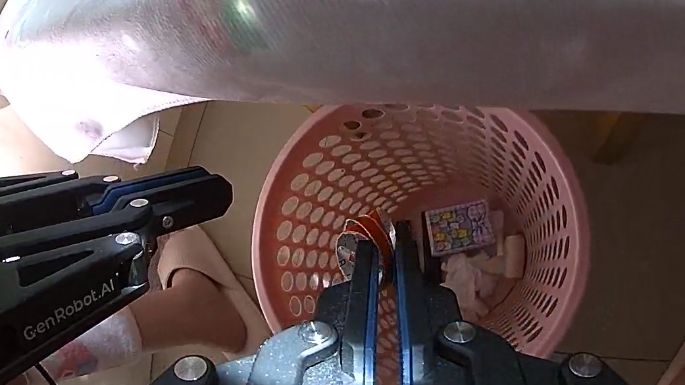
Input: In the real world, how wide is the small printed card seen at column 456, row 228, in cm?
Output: Probably around 6.9 cm.
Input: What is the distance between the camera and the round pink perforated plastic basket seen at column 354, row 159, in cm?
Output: It's about 37.2 cm away.
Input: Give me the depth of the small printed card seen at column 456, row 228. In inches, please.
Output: Its depth is about 17.4 in.
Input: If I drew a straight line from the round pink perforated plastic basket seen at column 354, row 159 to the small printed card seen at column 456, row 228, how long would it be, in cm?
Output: About 15.2 cm.
